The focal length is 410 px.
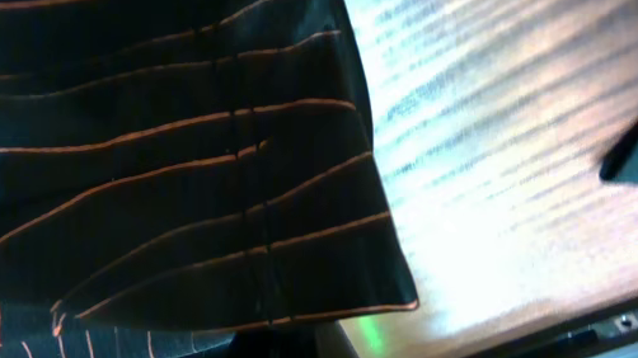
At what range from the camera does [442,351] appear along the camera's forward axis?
0.22 meters

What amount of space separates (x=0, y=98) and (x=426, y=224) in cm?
10.8

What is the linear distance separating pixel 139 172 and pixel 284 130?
0.108 ft

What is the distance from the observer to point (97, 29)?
0.210 ft

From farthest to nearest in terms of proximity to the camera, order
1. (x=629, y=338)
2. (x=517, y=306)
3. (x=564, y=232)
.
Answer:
(x=629, y=338), (x=517, y=306), (x=564, y=232)

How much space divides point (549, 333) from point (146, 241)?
0.720 ft

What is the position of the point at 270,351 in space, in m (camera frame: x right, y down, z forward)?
(-0.008, 0.027, 0.066)

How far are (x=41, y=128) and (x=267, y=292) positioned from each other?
59 mm

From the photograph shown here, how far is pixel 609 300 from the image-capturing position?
0.715 feet

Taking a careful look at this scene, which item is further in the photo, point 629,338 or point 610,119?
point 629,338

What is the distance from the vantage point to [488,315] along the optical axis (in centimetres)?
19.6

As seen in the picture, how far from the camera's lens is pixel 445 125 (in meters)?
0.09

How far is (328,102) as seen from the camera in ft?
0.26

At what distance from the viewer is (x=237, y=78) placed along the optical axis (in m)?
0.07

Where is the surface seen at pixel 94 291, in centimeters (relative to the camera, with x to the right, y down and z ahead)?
(-5.7, 2.9, 10.2)

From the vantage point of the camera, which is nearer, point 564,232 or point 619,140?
point 619,140

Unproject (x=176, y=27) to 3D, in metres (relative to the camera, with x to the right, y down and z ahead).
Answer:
(-0.024, -0.025, 0.066)

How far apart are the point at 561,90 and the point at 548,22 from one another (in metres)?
0.02

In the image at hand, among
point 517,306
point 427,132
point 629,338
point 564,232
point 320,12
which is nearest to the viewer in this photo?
point 320,12

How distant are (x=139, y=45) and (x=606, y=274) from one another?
0.687 feet

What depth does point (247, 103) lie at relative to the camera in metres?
0.08

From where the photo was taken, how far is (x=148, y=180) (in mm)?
88
